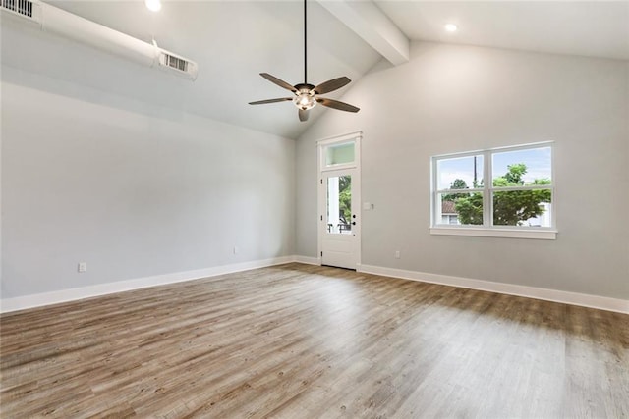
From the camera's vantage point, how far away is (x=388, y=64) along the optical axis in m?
5.54

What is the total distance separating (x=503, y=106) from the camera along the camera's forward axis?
4309 mm

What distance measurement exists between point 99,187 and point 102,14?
7.35 feet

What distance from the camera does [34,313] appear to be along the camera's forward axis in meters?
3.51

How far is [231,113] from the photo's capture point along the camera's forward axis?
564 centimetres

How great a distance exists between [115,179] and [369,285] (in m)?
4.28

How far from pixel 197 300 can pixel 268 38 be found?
399cm

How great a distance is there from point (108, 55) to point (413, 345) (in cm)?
503

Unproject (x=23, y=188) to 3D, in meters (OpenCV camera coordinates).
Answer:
(-3.66, -0.26, 3.68)

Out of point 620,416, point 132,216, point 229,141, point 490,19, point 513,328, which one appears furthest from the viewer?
point 229,141

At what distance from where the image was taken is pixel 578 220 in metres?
3.77

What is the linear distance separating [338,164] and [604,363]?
195 inches

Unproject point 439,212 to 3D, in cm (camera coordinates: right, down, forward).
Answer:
(217, 5, 507)

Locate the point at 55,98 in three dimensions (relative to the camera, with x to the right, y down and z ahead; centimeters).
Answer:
(-346, -148, 391)

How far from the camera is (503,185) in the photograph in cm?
443

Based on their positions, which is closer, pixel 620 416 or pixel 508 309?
pixel 620 416

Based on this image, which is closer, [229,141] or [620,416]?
[620,416]

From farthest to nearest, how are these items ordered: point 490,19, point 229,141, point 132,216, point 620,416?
point 229,141
point 132,216
point 490,19
point 620,416

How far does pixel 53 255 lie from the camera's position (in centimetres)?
389

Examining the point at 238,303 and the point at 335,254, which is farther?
the point at 335,254

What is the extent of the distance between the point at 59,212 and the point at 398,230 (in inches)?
204

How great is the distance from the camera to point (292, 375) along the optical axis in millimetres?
2182

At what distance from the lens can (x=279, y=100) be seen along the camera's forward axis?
3.59 meters
